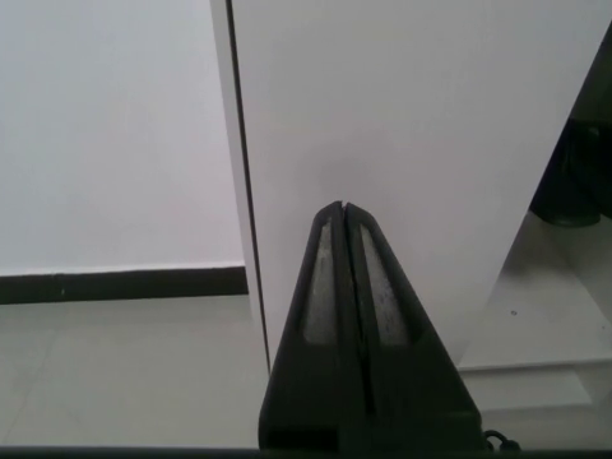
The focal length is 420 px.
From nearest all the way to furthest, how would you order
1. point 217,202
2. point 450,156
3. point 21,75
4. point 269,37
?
point 269,37
point 450,156
point 21,75
point 217,202

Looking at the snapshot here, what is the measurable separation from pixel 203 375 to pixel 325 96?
519 mm

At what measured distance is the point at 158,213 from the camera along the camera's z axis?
2.108 feet

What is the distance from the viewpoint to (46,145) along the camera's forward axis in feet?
1.853

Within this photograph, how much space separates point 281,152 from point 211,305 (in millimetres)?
512

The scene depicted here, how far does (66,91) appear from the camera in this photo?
0.519 metres

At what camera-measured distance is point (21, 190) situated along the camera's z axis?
23.95 inches

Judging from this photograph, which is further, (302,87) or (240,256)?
(240,256)

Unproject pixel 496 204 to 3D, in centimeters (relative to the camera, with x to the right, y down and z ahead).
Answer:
(15.4, -2.0, 33.6)

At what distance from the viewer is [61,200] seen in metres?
0.623

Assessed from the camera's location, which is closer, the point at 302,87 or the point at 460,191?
the point at 302,87

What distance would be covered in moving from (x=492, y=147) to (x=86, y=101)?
0.481 metres

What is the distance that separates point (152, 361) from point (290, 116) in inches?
21.10

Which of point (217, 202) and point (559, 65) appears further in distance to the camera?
point (217, 202)

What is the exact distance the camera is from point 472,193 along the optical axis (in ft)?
1.067

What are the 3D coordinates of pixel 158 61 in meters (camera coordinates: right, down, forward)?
(-0.175, -0.200, 0.500)

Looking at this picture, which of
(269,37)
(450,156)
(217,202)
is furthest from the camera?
(217,202)

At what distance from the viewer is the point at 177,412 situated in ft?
1.982

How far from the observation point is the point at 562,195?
0.430 meters

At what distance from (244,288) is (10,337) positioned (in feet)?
1.289

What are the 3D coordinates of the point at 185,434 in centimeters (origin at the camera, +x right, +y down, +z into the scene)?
(-16.9, 28.6, 58.2)

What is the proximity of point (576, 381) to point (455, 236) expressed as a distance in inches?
17.64

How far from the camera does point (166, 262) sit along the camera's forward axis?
2.315 ft
